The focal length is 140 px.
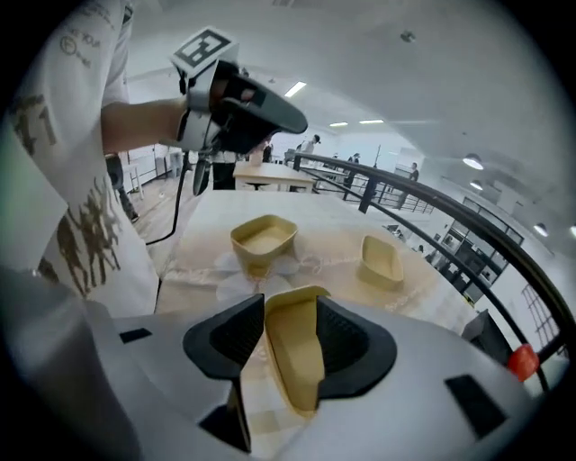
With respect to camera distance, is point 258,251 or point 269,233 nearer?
point 258,251

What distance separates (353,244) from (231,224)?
15.71 inches

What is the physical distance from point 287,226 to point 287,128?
277 millimetres

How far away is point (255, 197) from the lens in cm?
63.5

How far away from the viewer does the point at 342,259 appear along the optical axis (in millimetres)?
353

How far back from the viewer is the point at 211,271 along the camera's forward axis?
0.817ft

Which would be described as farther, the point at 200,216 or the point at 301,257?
the point at 200,216

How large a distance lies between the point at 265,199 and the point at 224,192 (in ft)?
0.739

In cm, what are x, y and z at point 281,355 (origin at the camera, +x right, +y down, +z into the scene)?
(-1.3, 18.1, 15.3)

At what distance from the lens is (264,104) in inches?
4.63

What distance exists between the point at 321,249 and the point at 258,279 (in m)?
0.197

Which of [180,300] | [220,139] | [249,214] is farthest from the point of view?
[249,214]

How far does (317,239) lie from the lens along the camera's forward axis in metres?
0.414

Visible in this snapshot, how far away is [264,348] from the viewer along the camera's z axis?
6.28 inches

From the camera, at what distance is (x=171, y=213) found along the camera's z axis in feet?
5.802

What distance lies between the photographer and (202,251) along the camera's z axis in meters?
0.290

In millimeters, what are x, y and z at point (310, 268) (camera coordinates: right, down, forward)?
(46, 93, 308)

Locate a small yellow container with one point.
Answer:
(294, 357)
